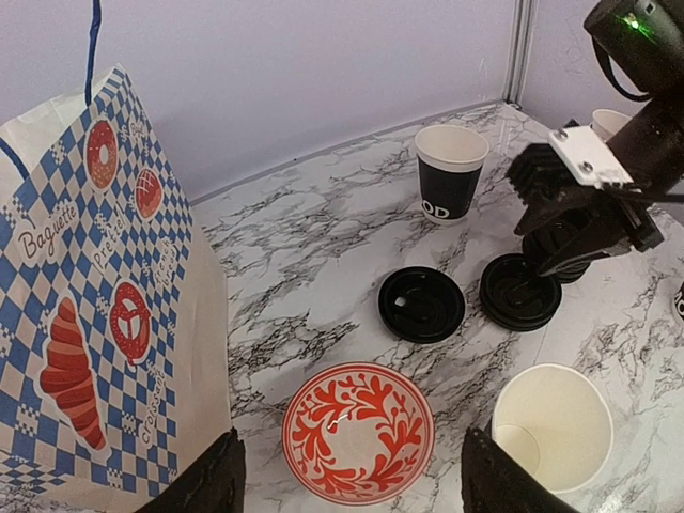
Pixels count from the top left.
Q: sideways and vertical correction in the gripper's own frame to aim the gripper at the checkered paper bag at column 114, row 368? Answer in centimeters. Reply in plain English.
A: In the gripper's frame, pointing the fingers straight at the checkered paper bag at column 114, row 368 calls for a shift of 13.4 centimeters to the left and 3.7 centimeters down.
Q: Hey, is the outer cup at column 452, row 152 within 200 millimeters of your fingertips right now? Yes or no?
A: No.
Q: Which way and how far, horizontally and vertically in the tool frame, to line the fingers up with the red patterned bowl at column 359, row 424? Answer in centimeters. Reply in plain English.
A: To center the red patterned bowl at column 359, row 424 on the tool axis, the gripper moves 0.8 centimeters to the right and 16.2 centimeters down.
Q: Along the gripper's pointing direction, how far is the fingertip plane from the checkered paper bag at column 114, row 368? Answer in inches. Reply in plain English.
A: For the fingertips to be even with the checkered paper bag at column 114, row 368, the arm must advance 2.6 inches.
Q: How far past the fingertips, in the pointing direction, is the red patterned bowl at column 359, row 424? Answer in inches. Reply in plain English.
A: Measured along the approach axis, the fingertips are short of the red patterned bowl at column 359, row 424 by 5.8 inches.
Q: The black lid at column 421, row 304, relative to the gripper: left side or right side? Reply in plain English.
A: With the gripper as reference, the black lid at column 421, row 304 sits to the right.
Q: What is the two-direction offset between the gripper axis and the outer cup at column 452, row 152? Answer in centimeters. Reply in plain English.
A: In the gripper frame, pointing the fingers straight at the outer cup at column 452, row 152 calls for a shift of 12.5 centimeters to the right and 3.8 centimeters up.
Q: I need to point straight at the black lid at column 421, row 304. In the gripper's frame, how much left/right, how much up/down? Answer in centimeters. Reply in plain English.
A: In the gripper's own frame, pointing the fingers straight at the black lid at column 421, row 304 calls for a shift of 7.5 centimeters to the right and 10.8 centimeters down.
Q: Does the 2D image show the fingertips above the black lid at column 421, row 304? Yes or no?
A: No.
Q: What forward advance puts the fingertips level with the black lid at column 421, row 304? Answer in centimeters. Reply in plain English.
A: The remaining forward travel before the fingers are even with the black lid at column 421, row 304 is 26.2 centimeters.
